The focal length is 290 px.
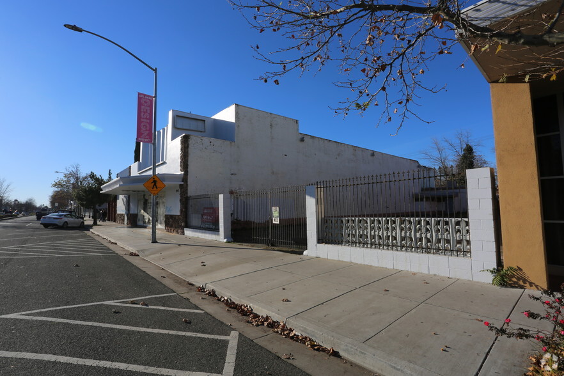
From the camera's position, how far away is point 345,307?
4.83m

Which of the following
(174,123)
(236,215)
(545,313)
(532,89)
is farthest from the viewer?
(174,123)

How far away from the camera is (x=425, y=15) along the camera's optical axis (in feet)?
14.5

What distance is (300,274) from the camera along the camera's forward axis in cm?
719

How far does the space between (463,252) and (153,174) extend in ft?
41.4

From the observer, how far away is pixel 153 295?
6.06 m

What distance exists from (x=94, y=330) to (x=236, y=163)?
16.4m

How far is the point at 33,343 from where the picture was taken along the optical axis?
378cm

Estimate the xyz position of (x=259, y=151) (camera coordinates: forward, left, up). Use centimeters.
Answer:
(2127, 161, 264)

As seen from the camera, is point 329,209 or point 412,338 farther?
point 329,209

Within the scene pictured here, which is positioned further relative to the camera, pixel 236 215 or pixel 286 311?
pixel 236 215

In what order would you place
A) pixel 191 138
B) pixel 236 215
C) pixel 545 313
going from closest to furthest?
1. pixel 545 313
2. pixel 236 215
3. pixel 191 138

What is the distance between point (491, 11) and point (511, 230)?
3955 mm

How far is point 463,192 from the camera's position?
7156 millimetres

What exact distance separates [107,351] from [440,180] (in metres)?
6.88

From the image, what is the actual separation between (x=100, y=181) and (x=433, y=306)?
32.6 m

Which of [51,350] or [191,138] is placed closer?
[51,350]

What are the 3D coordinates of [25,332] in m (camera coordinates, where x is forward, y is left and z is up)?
(4.08, 3.60, -2.03)

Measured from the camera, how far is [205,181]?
18.7 m

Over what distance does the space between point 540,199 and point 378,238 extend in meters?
3.50

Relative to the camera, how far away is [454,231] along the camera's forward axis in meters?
6.52

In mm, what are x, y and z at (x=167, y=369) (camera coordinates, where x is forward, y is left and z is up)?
(3223, 1264, -2014)

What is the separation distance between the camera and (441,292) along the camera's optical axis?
5.38 metres
